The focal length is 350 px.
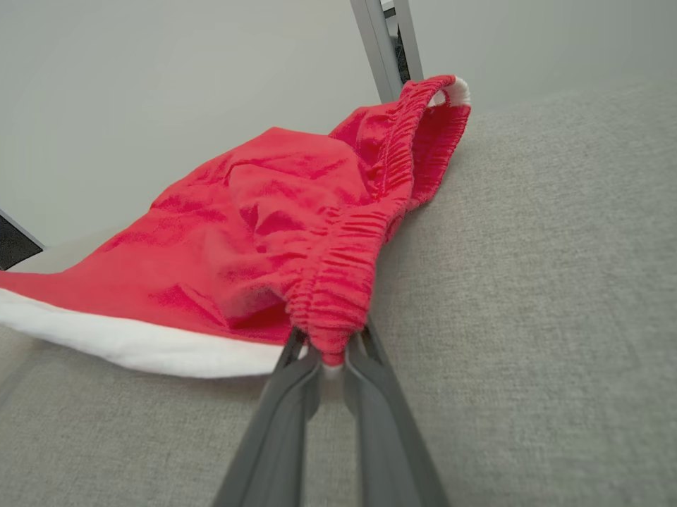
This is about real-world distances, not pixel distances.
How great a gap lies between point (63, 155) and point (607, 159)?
2.981 ft

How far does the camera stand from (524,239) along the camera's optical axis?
6.06 inches

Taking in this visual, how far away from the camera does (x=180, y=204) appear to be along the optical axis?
25.3cm

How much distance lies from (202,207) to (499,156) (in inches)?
7.56

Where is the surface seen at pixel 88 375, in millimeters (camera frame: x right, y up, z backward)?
(-148, -72, -193)

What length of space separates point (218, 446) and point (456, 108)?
21.5cm

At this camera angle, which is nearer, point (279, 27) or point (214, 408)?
point (214, 408)

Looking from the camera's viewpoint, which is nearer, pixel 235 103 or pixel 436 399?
pixel 436 399

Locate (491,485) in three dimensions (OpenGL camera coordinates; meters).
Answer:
(0.042, -0.065, -0.092)

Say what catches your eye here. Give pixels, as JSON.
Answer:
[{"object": "gathered elastic waistband", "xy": [334, 282]}]

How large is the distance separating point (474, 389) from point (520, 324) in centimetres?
3.0

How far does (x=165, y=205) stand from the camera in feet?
0.86

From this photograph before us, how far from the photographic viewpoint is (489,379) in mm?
114

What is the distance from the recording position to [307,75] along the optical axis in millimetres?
543

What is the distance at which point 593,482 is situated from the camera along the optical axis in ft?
0.28

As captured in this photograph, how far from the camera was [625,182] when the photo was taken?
0.16 metres

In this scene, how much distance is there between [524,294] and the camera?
133mm

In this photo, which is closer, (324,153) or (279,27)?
(324,153)
